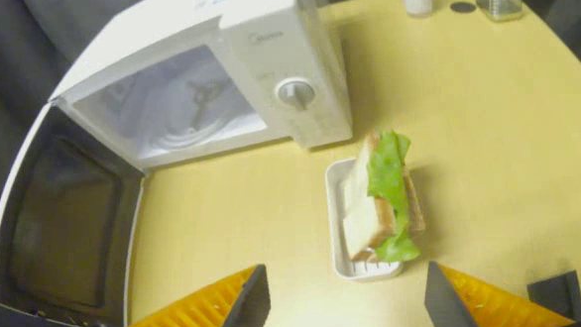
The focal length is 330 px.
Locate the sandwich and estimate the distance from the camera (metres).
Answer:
(383, 198), 0.262 metres

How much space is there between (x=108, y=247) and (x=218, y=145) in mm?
281

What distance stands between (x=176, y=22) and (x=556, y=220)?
0.513 m

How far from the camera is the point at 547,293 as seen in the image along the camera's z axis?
0.721 ft

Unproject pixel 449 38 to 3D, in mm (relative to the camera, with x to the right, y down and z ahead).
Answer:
(279, -255, 478)

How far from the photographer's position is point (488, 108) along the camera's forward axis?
38.0 cm

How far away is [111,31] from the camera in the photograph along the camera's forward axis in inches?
17.52

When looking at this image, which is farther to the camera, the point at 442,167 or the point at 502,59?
the point at 502,59

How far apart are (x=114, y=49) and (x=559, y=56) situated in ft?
2.291

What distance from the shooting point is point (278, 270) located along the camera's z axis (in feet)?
1.271

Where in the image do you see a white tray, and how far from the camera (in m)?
(335, 223), 0.355 m

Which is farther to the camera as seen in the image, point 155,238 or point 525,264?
point 155,238

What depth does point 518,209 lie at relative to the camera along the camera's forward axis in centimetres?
29.7

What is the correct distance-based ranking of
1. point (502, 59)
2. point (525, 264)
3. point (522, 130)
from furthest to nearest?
point (502, 59) → point (522, 130) → point (525, 264)

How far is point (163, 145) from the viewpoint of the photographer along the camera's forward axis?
544 millimetres

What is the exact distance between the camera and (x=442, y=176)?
362mm

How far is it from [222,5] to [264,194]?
29.2 cm

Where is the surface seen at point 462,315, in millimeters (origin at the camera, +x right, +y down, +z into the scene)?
(58, 64, 90)

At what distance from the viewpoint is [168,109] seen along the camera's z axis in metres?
0.588
